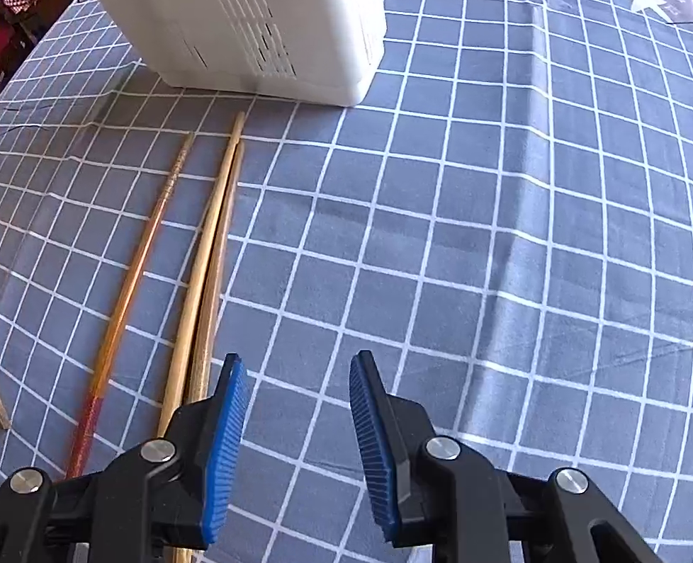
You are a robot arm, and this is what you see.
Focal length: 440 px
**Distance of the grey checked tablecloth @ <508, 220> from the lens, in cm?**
17

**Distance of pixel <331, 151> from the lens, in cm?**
20

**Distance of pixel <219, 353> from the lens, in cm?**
17

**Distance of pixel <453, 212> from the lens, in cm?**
18

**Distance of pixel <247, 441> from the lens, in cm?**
16

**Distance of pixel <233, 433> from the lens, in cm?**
9

